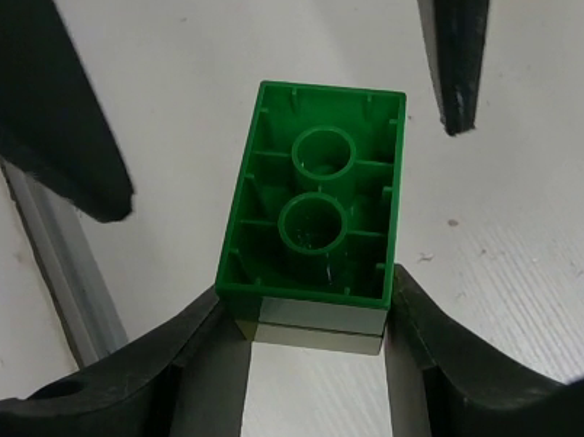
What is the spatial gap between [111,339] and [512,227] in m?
0.25

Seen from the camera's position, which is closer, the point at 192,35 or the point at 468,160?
the point at 468,160

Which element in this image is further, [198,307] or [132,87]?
[132,87]

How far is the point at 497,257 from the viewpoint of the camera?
33.2 cm

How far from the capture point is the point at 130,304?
359 millimetres

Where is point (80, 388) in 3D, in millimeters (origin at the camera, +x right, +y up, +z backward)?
(-27, -22, -78)

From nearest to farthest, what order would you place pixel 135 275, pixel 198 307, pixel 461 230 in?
pixel 198 307, pixel 461 230, pixel 135 275

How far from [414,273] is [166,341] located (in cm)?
25.9

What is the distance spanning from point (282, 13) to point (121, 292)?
20.5cm

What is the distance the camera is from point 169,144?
1.219 ft

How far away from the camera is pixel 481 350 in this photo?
3.45 inches

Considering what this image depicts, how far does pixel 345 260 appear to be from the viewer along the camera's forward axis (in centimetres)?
11.6

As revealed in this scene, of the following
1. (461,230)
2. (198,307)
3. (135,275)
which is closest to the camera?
(198,307)

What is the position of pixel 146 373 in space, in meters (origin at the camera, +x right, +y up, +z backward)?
(-0.020, -0.022, -0.083)

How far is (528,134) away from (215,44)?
0.680 feet

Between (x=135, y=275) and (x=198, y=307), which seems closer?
(x=198, y=307)

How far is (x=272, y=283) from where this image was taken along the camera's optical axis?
0.391ft

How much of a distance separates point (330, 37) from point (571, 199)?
181 mm

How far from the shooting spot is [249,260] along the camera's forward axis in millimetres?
119

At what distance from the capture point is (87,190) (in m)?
0.12

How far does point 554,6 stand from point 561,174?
0.11 m

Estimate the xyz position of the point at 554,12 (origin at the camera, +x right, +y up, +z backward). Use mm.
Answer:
(167, 132, -349)

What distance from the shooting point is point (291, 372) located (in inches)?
13.35
